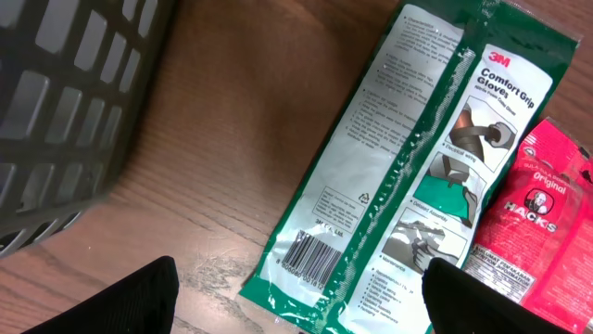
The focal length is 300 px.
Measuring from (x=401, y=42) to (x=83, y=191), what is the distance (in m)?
0.24

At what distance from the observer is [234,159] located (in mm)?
233

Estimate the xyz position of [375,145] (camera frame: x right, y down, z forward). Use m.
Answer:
(0.059, -0.019, 0.224)

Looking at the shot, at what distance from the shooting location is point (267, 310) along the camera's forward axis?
22.5 cm

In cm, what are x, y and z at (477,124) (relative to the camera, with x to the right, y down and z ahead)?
(13.3, -3.3, 21.9)

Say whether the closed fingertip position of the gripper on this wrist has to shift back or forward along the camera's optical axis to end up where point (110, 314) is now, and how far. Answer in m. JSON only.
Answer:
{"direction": "back", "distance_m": 0.030}

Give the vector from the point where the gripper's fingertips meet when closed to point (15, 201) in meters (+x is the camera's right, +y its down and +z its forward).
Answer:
(-0.121, -0.020, 0.035)

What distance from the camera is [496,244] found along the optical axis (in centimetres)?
21.7

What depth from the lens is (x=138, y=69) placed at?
0.19m

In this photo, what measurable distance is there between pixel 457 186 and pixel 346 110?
0.322 feet

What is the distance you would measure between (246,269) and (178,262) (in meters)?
0.05

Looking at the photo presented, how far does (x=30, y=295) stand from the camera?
0.23m

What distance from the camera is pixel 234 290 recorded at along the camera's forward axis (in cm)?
23.3

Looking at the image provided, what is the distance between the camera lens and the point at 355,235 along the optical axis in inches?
8.75

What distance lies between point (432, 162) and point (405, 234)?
56 millimetres

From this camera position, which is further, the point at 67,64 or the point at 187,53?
the point at 187,53

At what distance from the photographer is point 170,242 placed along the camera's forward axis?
231 mm

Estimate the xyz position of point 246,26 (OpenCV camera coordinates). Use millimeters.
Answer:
(-39, -112, 233)

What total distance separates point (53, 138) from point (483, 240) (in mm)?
273

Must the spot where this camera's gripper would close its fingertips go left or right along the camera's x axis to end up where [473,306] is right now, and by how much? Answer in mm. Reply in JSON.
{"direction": "right", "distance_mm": 42}

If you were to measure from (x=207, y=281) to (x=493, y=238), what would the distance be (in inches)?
8.53

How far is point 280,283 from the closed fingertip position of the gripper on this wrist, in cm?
13.8

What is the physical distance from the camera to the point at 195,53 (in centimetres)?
23.2

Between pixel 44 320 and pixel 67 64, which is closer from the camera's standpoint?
pixel 67 64
